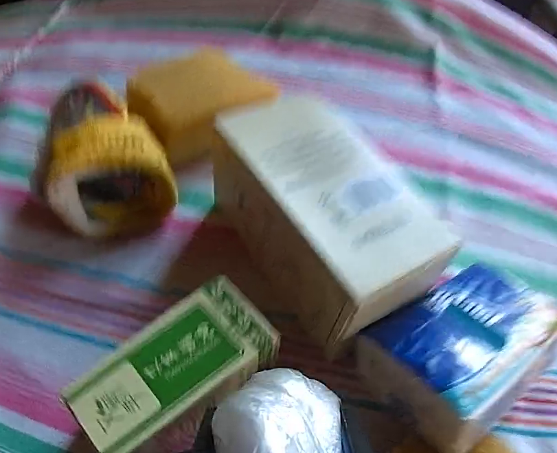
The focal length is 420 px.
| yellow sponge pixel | (200, 94) |
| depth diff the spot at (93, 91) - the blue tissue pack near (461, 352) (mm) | 56 |
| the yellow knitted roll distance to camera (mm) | 171 |
